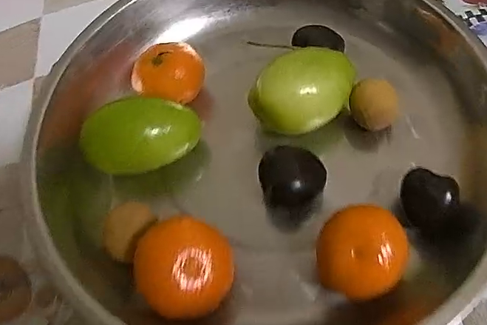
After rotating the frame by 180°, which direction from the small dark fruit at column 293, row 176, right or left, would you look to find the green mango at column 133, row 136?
Right.
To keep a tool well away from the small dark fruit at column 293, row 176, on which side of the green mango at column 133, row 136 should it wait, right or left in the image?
Left.
